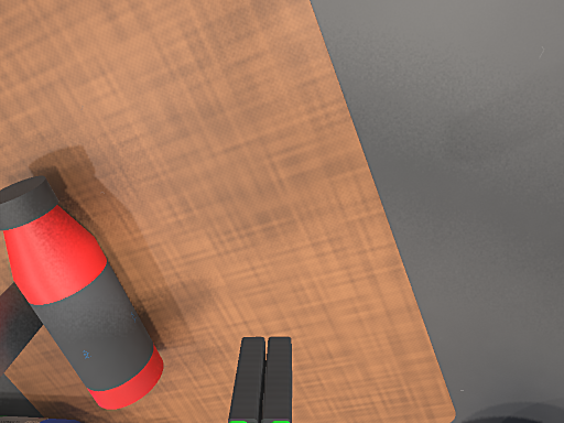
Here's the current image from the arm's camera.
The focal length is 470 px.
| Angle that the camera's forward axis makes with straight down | 31 degrees |
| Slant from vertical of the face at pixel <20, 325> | 0 degrees |
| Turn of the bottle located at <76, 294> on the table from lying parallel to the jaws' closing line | 75 degrees |
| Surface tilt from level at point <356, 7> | 0 degrees |
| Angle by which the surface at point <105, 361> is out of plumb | 61 degrees |
